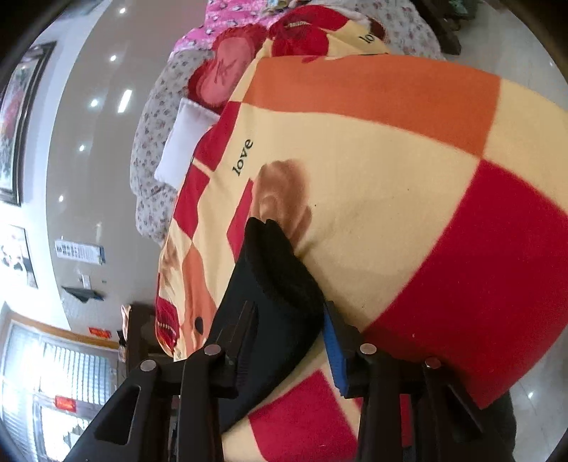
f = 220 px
Work out how far the pants at pixel 277,256 is from pixel 249,74. Give it in centimeters.
32.8 centimeters.

How far away does pixel 137,156 sit from the point where this was shot? Give it in centimeters.
86.1 centimeters.

Pixel 377,148 is less than 4.6 centimeters from camera, true? (yes/no)
No.

How far does the camera sit from the pants at pixel 277,256? Give it in centimeters.
15.8 centimeters.

Pixel 179,236 and pixel 147,196: how much farther off is the second one? Give it in centimeters.
57.6 centimeters.

